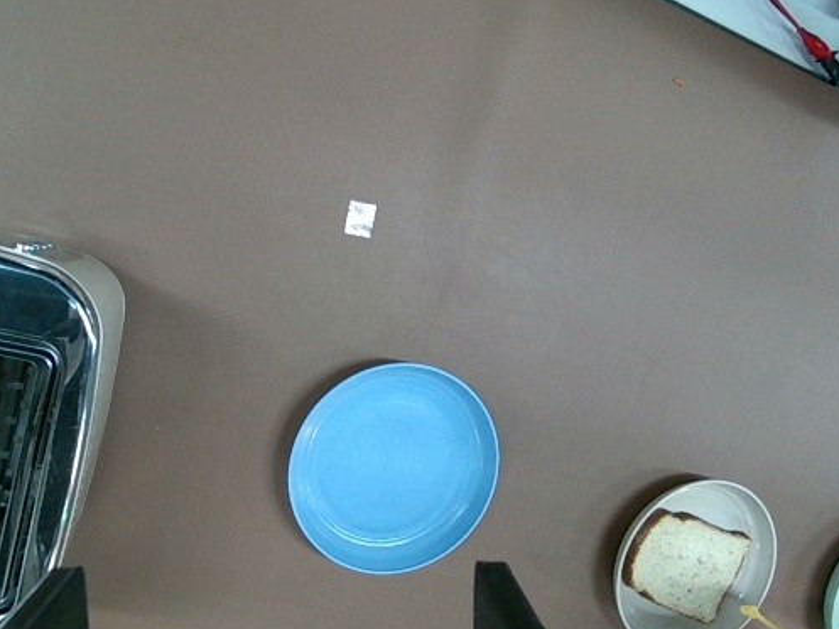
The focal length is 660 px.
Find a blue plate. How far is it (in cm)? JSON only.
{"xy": [397, 449], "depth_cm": 60.3}
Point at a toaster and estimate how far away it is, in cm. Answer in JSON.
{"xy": [14, 314], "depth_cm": 34.9}
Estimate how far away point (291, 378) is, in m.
0.58
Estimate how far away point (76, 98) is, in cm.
50.7
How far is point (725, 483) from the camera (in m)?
0.68
